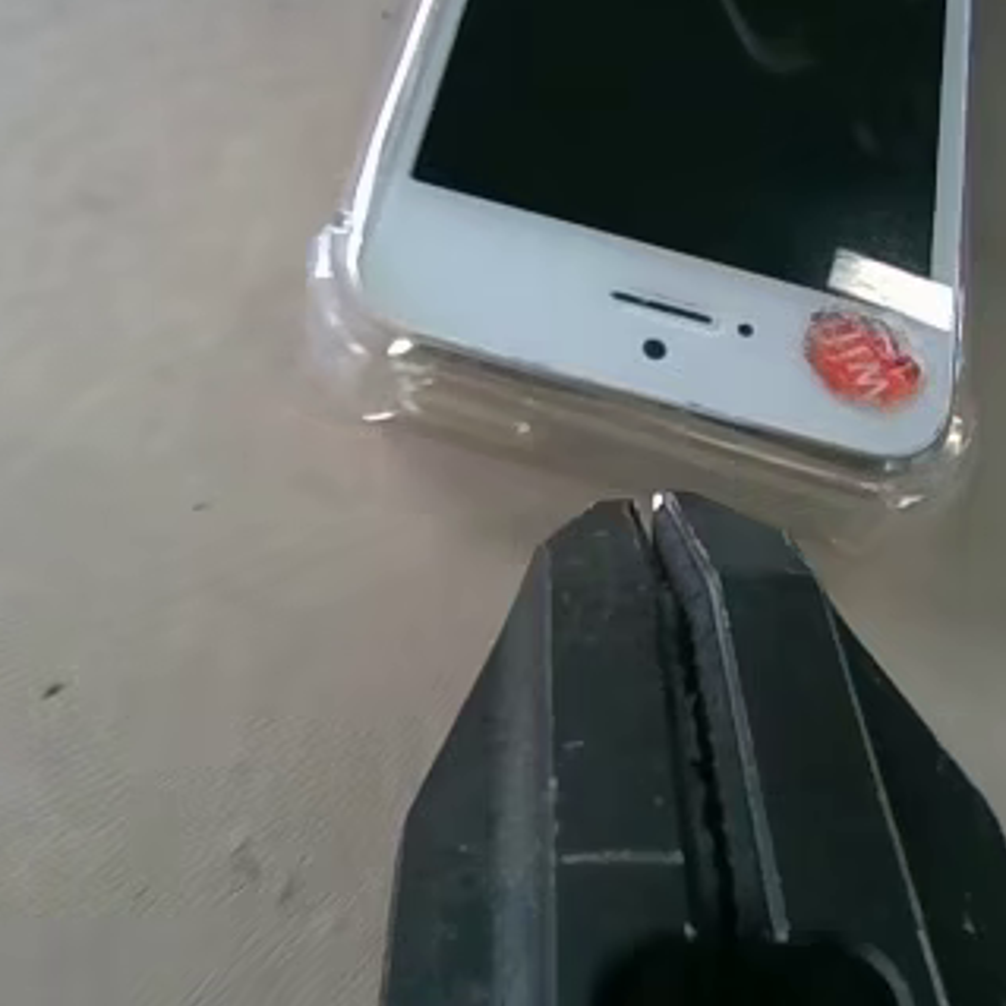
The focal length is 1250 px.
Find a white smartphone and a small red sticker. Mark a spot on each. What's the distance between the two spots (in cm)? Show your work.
White smartphone: pixel (663, 171), depth ~ 13.1 cm
Small red sticker: pixel (859, 354), depth ~ 12.2 cm
Gap in the image plane ~ 2.7 cm
Depth gap = 13.1 - 12.2 = 0.9 cm
Total distance = sqrt(gap in the image plane**2 + depth gap**2) = sqrt(2.7**2 + 0.9**2) = 2.8 cm
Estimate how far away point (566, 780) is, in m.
0.063
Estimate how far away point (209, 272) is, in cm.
13.0
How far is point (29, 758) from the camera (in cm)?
10.4
